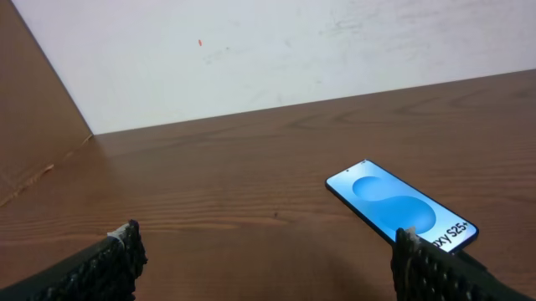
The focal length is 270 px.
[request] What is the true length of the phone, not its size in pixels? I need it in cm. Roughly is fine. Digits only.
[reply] 15
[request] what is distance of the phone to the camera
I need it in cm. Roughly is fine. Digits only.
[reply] 30
